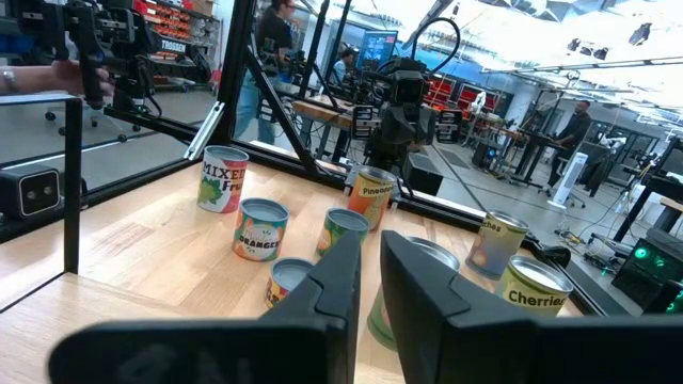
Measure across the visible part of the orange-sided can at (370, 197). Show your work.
True size ≈ 5.9 cm
Edges: (353, 191), (386, 203)
Apparent size = sqrt((386 - 353)^2 + (203 - 191)^2) = 35 px
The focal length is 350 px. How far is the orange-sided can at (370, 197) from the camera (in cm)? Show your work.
Distance from the camera = focal length * true size / apparent size = 350 * 5.9 / 35 = 59.0 cm
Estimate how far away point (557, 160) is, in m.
5.034
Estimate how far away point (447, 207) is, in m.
0.801
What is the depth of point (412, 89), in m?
0.589
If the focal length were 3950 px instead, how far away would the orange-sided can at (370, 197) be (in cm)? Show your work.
Distance from the camera = focal length * true size / apparent size = 3950 * 5.9 / 35 = 665.9 cm
